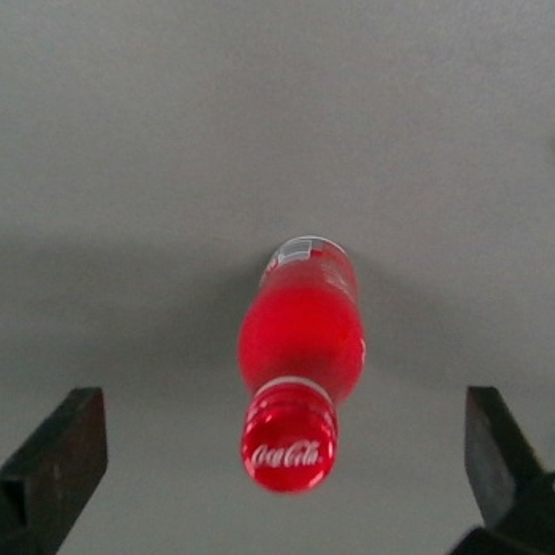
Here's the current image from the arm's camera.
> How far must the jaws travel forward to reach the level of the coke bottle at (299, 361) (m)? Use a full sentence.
In the gripper's forward direction, the gap from the tips to the coke bottle at (299, 361) measures 0.060 metres.
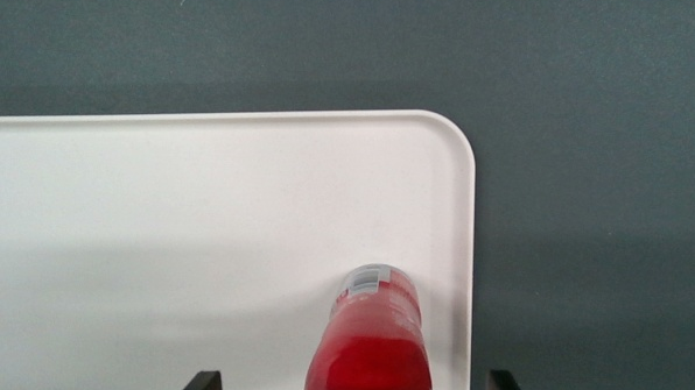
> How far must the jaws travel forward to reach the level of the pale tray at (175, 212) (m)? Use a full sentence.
In the gripper's forward direction, the gap from the tips to the pale tray measures 0.131 metres.
